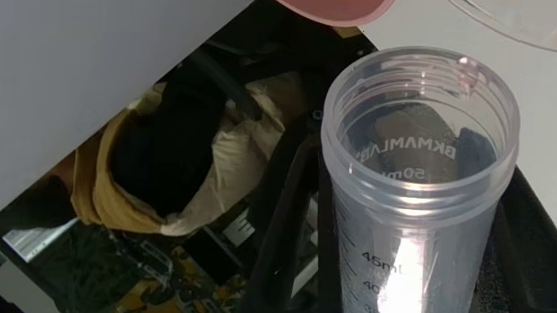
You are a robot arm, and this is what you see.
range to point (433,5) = 0.294 m
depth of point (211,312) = 3.356 m
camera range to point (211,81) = 1.025 m
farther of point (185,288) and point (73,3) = point (185,288)
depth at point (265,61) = 1.063 m
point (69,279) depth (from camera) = 3.164 m
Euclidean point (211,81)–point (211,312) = 2.598 m
